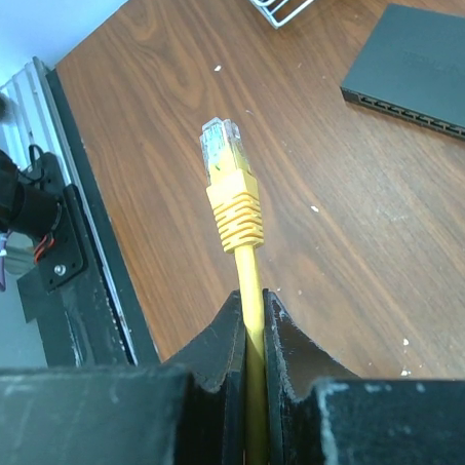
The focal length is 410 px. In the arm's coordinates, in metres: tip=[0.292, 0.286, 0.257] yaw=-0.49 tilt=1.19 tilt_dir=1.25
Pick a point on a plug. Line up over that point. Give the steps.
Plug: at (219, 139)
Where the gripper would land: (359, 336)
Gap right in the image ≈ 0.003 m
Gap up in the image ≈ 0.043 m
Image right, in the arm's axes = (cos(yaw), sin(yaw)) = (cos(-0.49), sin(-0.49)) = (0.882, -0.471)
Image up, in the arm's axes = (-sin(yaw), cos(yaw)) = (0.471, 0.882)
Move = gap right × image right + gap up × image up = 0.003 × (0.882, -0.471) + 0.043 × (0.471, 0.882) = (0.023, 0.037) m
Target = tip + move = (0.292, 0.286) + (0.023, 0.037) = (0.315, 0.323) m
Distance to move = √(0.023² + 0.037²) = 0.044 m
Lined up already (within 0.02 m)? 0.044 ≥ 0.02, so no
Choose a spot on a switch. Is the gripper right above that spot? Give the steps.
Switch: at (452, 72)
Where the gripper would land: (359, 336)
Gap right in the image ≈ 0.102 m
Gap up in the image ≈ 0.229 m
Image right, in the arm's axes = (cos(yaw), sin(yaw)) = (cos(-0.49), sin(-0.49)) = (0.882, -0.471)
Image up, in the arm's axes = (-sin(yaw), cos(yaw)) = (0.471, 0.882)
Move = gap right × image right + gap up × image up = 0.102 × (0.882, -0.471) + 0.229 × (0.471, 0.882) = (0.198, 0.154) m
Target = tip + move = (0.292, 0.286) + (0.198, 0.154) = (0.490, 0.440) m
Distance to move = √(0.198² + 0.154²) = 0.251 m
Lined up (within 0.02 m)? 0.251 ≥ 0.02, so no
